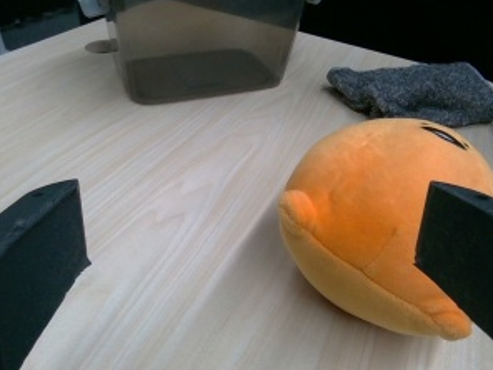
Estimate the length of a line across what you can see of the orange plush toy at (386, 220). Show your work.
Actual size ~ 12.3 cm
Edge pixels: (362, 318), (413, 118)
Apparent size = sqrt((413 - 362)**2 + (318 - 118)**2) = 206 px
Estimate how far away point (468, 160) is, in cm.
19.6
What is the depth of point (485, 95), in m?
0.42
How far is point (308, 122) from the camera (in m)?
0.40
